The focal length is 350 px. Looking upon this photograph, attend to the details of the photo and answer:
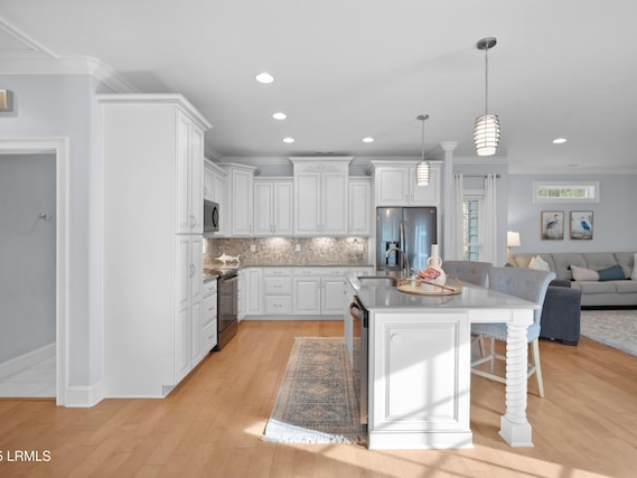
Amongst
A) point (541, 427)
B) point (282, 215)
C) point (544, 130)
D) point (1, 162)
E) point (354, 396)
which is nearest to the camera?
point (541, 427)

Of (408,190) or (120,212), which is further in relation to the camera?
(408,190)

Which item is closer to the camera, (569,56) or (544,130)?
(569,56)

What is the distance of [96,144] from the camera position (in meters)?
2.83

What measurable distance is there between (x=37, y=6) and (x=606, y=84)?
4.41m

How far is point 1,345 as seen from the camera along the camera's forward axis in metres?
3.30

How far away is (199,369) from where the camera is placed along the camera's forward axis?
11.5ft

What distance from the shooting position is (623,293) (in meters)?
6.05

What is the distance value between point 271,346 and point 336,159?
2982 mm

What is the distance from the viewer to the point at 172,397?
2.89 m

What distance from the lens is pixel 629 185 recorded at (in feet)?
23.7

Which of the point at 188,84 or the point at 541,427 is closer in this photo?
the point at 541,427

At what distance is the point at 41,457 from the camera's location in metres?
2.11

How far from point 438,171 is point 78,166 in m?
4.48

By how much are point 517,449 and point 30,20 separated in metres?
4.09

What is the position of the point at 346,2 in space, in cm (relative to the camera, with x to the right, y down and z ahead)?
(16, -138, 206)

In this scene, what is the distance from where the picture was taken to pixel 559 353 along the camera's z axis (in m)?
3.91

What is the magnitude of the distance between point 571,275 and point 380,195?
4.17 metres

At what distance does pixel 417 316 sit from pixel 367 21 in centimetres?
188

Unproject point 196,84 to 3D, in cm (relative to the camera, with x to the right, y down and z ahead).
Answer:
(-110, -139, 318)

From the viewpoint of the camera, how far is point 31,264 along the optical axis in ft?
11.9

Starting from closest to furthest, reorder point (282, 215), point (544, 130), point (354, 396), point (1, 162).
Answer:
point (354, 396) < point (1, 162) < point (544, 130) < point (282, 215)

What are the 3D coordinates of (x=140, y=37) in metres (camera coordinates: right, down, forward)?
(-1.23, -1.39, 2.44)
